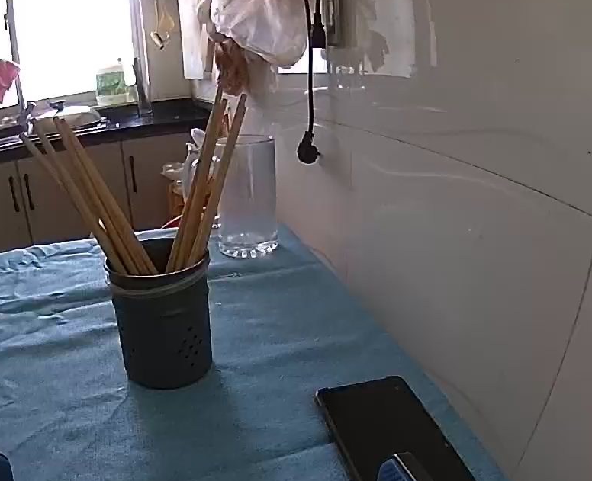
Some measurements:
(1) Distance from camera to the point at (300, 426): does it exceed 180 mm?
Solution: yes
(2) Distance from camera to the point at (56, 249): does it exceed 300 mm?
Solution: yes
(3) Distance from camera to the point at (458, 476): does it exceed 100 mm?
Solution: yes
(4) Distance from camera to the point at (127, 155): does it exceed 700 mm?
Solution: yes
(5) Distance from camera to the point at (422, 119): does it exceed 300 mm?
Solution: yes
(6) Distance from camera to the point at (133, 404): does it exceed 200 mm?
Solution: yes
